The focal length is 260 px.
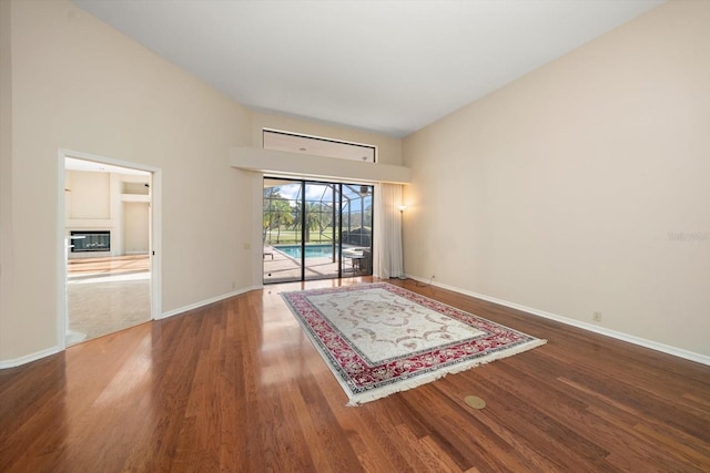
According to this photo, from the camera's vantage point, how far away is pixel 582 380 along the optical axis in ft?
7.63

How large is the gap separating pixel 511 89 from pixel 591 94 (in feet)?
4.09

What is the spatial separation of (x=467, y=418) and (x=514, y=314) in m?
2.80

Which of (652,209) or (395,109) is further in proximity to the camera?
(395,109)

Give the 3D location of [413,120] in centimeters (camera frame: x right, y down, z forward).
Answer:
(133, -266, 593)

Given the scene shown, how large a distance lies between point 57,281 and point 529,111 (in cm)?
662

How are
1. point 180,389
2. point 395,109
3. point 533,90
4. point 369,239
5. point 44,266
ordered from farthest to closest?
point 369,239
point 395,109
point 533,90
point 44,266
point 180,389

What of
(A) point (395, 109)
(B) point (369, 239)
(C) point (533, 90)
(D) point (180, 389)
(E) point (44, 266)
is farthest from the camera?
(B) point (369, 239)

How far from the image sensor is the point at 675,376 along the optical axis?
93.9 inches

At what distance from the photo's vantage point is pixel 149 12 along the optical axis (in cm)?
296

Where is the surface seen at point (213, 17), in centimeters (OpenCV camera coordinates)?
(-165, -256, 302)

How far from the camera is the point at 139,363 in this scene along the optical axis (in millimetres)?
2553

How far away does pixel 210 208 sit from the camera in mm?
4551

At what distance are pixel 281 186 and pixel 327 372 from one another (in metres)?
4.78

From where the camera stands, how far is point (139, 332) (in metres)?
3.29

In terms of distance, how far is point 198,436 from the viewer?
165 cm

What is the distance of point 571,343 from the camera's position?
10.0 feet

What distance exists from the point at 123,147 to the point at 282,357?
331cm

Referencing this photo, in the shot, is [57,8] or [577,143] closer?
[57,8]

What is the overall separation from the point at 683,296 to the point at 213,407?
15.2 ft

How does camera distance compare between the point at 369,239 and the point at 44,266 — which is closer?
the point at 44,266

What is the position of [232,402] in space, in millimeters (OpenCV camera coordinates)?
(-937, 1272, 1983)

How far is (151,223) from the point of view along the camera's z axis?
12.5 ft
